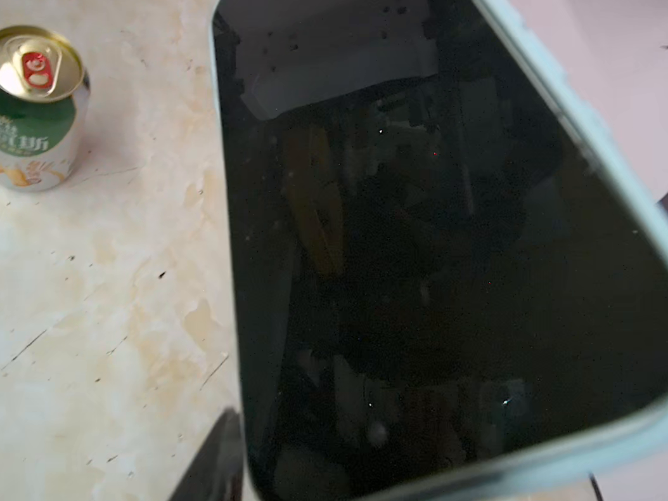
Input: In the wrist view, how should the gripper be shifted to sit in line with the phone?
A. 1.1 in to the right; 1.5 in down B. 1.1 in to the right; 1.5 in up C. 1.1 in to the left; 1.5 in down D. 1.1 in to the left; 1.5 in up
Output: B. 1.1 in to the right; 1.5 in up
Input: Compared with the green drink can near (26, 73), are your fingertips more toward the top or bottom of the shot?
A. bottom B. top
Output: A. bottom
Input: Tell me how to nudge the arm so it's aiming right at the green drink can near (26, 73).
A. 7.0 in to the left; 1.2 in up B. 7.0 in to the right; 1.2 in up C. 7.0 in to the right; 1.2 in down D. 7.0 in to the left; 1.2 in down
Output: A. 7.0 in to the left; 1.2 in up
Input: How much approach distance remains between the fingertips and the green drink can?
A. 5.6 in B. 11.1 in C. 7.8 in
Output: C. 7.8 in
